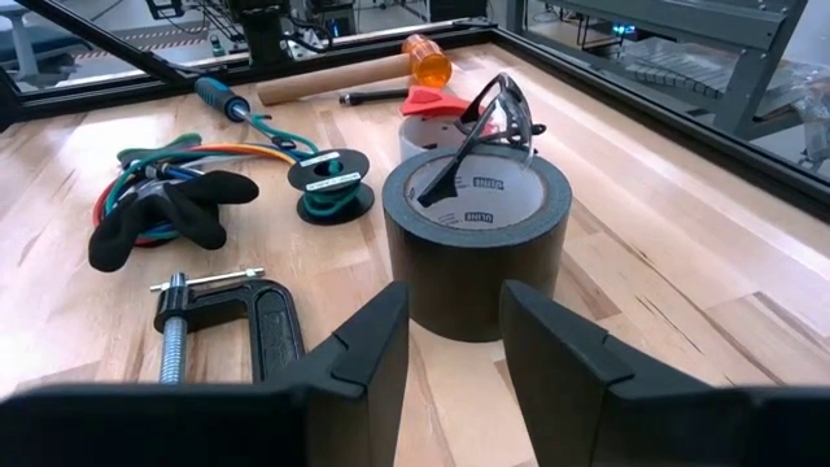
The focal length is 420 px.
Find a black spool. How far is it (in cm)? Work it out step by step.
Location: (327, 175)
Edges: (324, 152), (341, 223)
Apparent size = sqrt((341 - 324)^2 + (223 - 152)^2) = 73 px
Physical size ≈ 6.5 cm
Distance = focal length * physical size / apparent size = 420 * 6.5 / 73 = 37.4 cm
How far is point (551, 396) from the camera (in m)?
0.076
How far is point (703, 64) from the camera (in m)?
1.371
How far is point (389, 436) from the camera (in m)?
0.076
